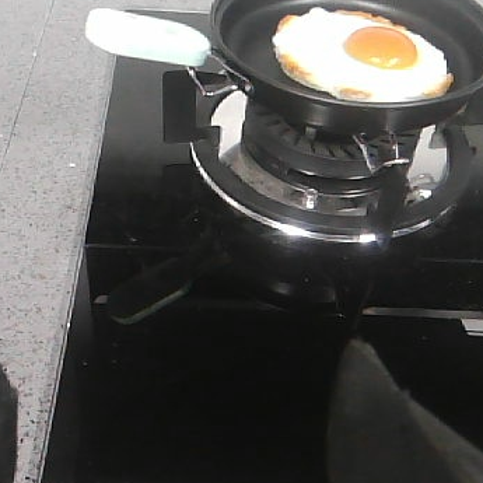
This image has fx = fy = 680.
If I'm looking into the lens and want the fried egg at (346, 53) moved next to the pale green handle, do I move it to my left or right?
=> right
If a crop box centered on the fried egg at (346, 53) were slid until it was centered on the pale green handle, would it slide left or right?
=> left
